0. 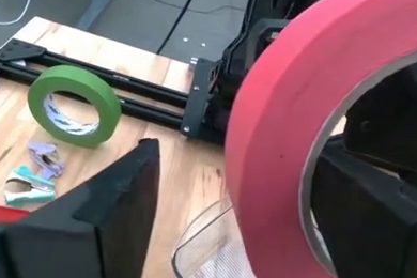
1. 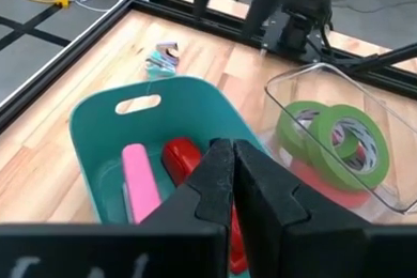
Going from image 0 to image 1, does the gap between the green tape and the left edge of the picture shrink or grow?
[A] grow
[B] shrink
[A] grow
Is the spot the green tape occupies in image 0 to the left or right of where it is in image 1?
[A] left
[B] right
[A] left
